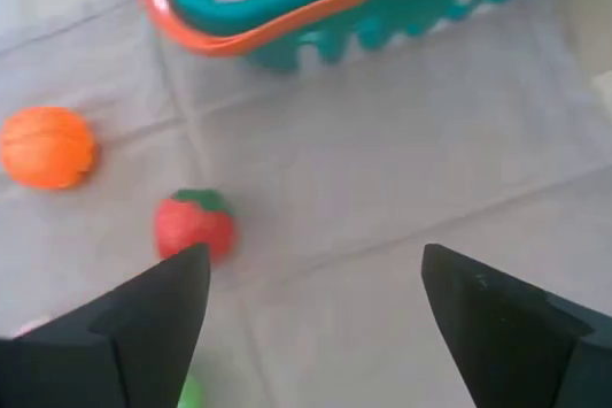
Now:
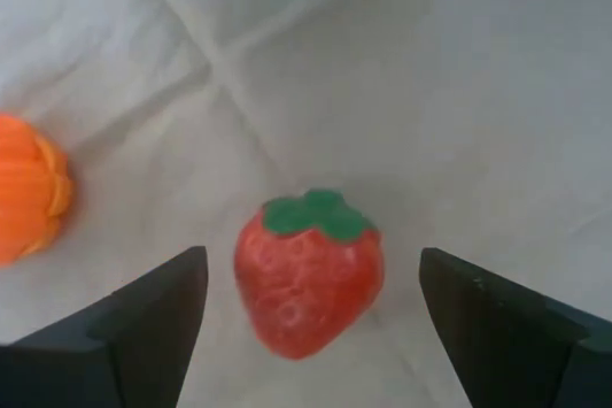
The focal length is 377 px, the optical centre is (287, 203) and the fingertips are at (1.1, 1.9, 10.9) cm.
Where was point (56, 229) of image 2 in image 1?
[80, 179]
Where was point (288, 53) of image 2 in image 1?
[225, 121]
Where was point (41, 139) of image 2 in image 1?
[90, 131]
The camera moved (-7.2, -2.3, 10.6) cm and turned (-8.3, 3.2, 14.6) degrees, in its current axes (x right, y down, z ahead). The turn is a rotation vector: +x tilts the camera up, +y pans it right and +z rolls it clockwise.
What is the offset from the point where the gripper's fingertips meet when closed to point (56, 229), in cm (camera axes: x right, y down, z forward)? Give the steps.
In image 1: (80, 179)
Lens distortion: small
Corrected for the turn = (80, 179) rotated by (8.3, -3.2, -14.6) degrees = (43, 181)
Parallax in y = 181 - 229 = -48 px
Pixels from centre = 181 - 203 = -22 px
Depth = (focal length * move down - pixels from centre * move ahead) / parallax = (377 * (-2.3) - (-22) * 10.6) / (-48) = (-867.1 - (-233.2)) / (-48) = -633.9 / (-48) = 13.2 cm
Right of the camera = (x - centre x) * depth / focal length = (56 - 287) * 13.2 / 377 = -8.1 cm
Down from the camera = (y - centre y) * depth / focal length = (229 - 203) * 13.2 / 377 = 0.9 cm
From the fingertips = (right, down, depth) - fingertips = (-8.1, 0.9, 13.2) - (1.1, 1.9, 10.9) = (-9.2, -1.0, 2.3) cm
Between the fingers? no
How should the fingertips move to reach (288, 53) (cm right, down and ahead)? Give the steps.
In image 1: (225, 121)
Lens distortion: small
Corrected for the turn = (225, 121) rotated by (8.3, -3.2, -14.6) degrees = (173, 83)
Parallax in x = 173 - 288 = -115 px
Pixels from centre = 173 - 287 = -114 px
Depth = (focal length * move right - pixels from centre * move ahead) / parallax = (377 * (-7.2) - (-114) * 10.6) / (-115) = (-2714.4 - (-1208.4)) / (-115) = -1506 / (-115) = 13.1 cm
Right of the camera = (x - centre x) * depth / focal length = (288 - 287) * 13.1 / 377 = 0.0 cm
Down from the camera = (y - centre y) * depth / focal length = (53 - 203) * 13.1 / 377 = -5.2 cm
From the fingertips = (right, down, depth) - fingertips = (0.0, -5.2, 13.1) - (1.1, 1.9, 10.9) = (-1.1, -7.1, 2.2) cm
Between the fingers? no
